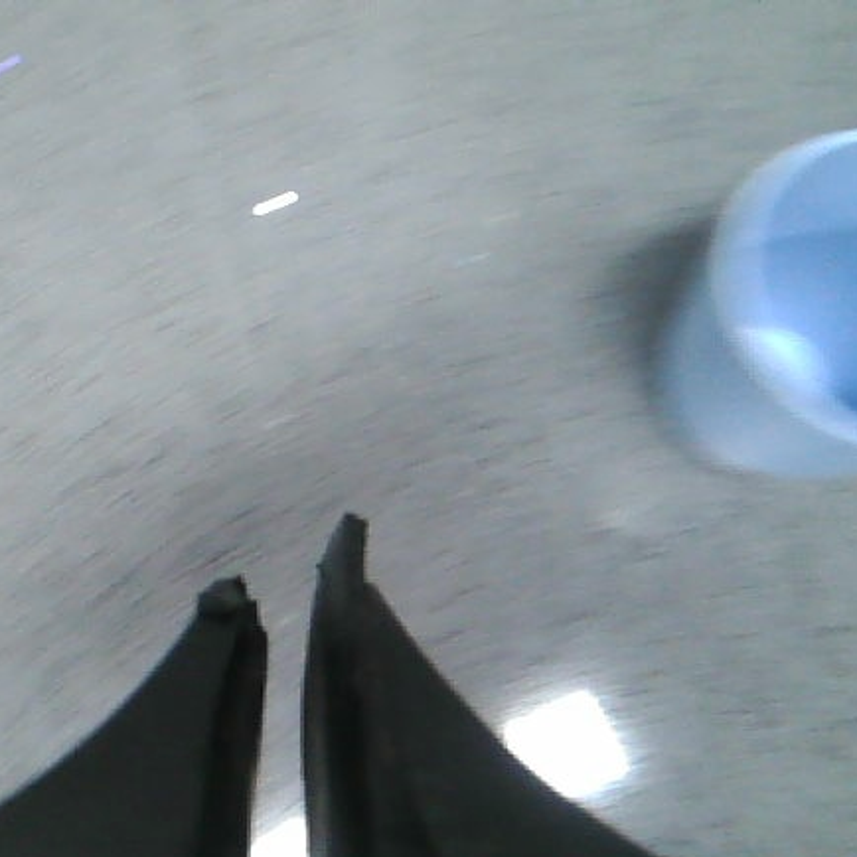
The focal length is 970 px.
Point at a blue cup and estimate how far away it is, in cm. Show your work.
Pixel: (826, 309)
Edge pixels: (794, 147), (794, 476)
Span in the image = 476 - 147 = 329 px
Actual span: about 8.9 cm
Depth = focal length * actual span / span in the image = 970 * 8.9 / 329 = 26.2 cm
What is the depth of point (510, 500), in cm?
32.0
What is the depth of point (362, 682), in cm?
9.0
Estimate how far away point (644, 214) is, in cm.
33.8
